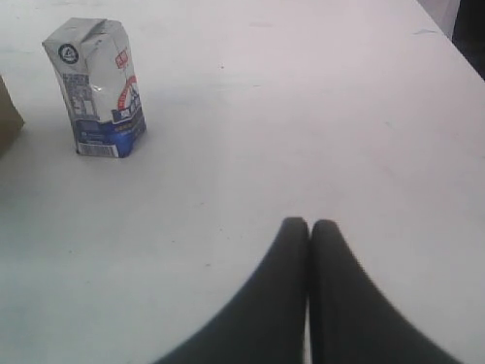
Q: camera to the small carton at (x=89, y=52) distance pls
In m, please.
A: I'd say 0.343 metres.
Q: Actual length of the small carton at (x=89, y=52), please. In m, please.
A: Around 0.112 metres, longest side.
